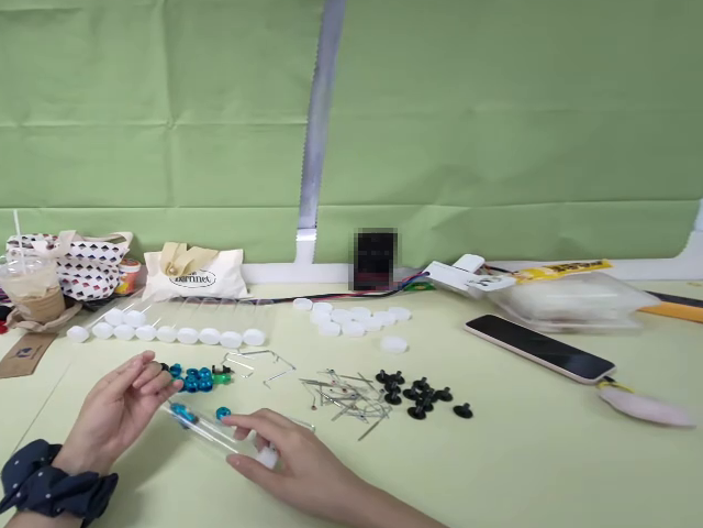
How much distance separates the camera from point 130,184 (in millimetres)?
539

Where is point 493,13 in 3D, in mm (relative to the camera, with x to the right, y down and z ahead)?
(174, -438, 558)

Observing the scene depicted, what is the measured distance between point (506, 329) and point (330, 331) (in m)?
0.291

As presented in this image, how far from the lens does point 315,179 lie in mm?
704

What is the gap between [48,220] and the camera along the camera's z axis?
522 millimetres

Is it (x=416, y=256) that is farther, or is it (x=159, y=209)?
(x=416, y=256)

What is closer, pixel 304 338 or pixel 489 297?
pixel 304 338

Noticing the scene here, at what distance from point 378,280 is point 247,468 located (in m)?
0.564

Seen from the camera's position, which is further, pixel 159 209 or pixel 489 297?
pixel 489 297

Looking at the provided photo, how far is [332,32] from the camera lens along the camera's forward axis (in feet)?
1.806

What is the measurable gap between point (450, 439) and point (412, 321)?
0.857 feet

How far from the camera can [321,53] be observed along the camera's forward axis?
1.846 feet

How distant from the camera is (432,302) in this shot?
773mm

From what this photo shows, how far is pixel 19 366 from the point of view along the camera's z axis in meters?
0.387

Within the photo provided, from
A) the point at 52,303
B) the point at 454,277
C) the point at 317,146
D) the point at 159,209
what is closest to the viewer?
the point at 52,303

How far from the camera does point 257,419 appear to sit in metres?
0.340

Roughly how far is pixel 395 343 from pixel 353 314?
94 mm

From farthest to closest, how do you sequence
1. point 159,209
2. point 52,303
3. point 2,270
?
point 159,209
point 52,303
point 2,270

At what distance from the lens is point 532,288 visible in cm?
73.6

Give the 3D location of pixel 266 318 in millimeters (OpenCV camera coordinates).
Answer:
(-140, 126, 607)

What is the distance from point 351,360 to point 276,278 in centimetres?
24.7

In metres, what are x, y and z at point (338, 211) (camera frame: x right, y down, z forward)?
(-0.024, -0.132, 0.701)

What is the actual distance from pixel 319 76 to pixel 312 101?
4.7cm
